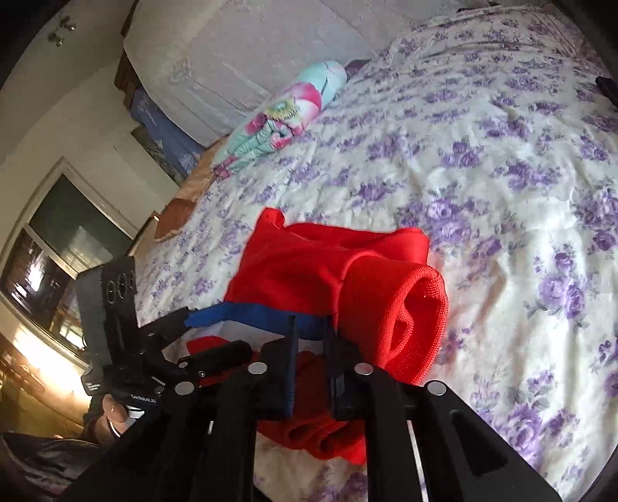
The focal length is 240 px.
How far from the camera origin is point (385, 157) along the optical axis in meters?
0.254

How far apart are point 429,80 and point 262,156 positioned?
0.466 meters

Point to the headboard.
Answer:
(239, 61)

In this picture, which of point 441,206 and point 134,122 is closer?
point 441,206

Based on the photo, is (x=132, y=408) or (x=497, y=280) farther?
(x=132, y=408)

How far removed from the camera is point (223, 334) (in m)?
0.216

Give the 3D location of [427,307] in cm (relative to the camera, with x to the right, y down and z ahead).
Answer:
(5.6, 2.1, 10.2)

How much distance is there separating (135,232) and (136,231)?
10mm

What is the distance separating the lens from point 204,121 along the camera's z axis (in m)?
0.969

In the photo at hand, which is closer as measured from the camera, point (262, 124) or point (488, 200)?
point (488, 200)

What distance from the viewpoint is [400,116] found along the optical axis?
30.3cm

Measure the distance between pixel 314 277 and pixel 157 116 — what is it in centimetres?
173.5

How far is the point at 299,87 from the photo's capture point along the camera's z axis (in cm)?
51.4

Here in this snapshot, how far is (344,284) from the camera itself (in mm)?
115

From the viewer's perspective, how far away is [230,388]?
0.216 ft

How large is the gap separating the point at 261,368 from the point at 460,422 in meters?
0.071

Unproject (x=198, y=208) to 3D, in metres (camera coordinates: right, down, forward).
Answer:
(-0.361, -0.177, 0.693)

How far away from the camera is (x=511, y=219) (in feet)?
0.373
